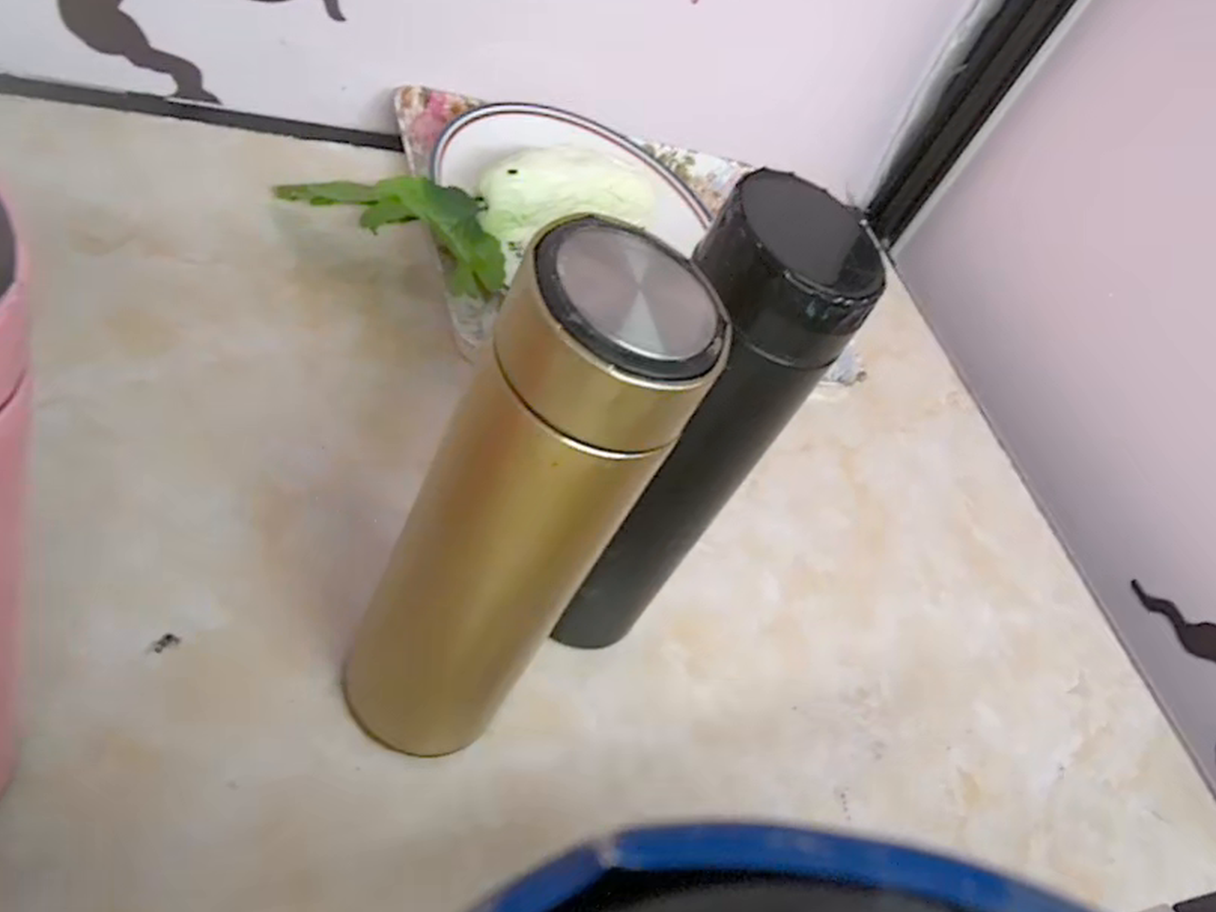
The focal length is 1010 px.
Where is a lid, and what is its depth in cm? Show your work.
Pixel: (786, 253)
Edges: (715, 223), (867, 315)
Size in the image = sqrt((867 - 715)**2 + (315 - 223)**2) = 178 px
Physical size ~ 5.9 cm
Distance from the camera = focal length * physical size / size in the image = 1010 * 5.9 / 178 = 33.5 cm
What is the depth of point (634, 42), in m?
0.69
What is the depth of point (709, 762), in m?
0.48
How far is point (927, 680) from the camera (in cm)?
59.3
